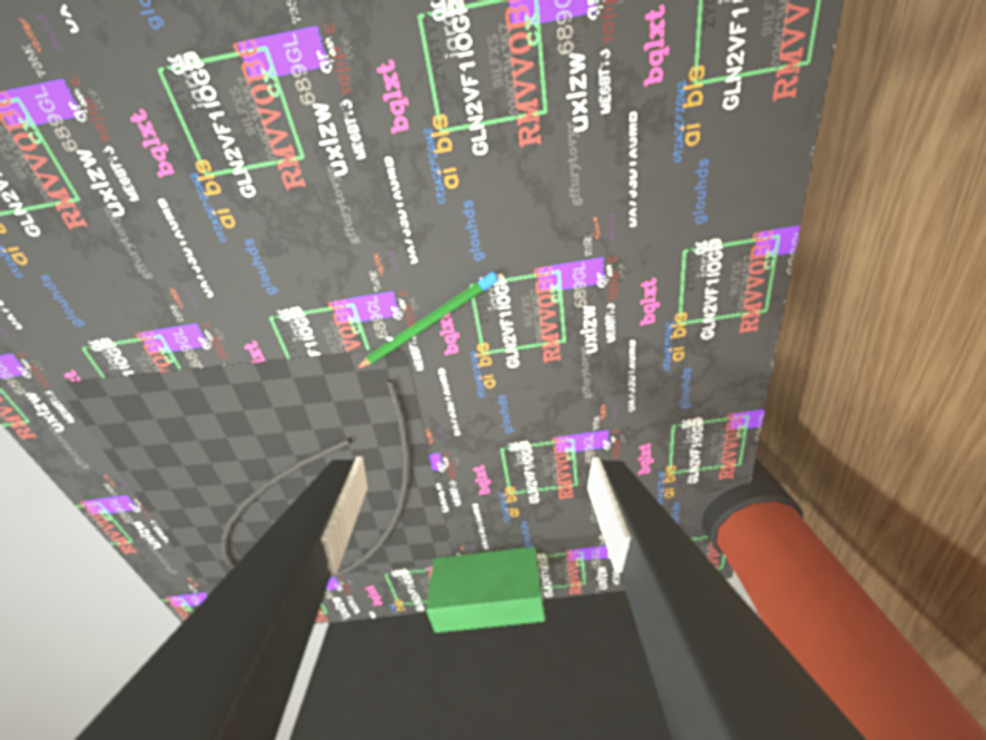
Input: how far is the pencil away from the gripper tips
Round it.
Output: 0.20 meters
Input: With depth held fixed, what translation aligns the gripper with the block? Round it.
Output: right: 0.00 meters and down: 0.29 meters
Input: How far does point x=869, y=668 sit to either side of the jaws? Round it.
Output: right: 0.24 meters
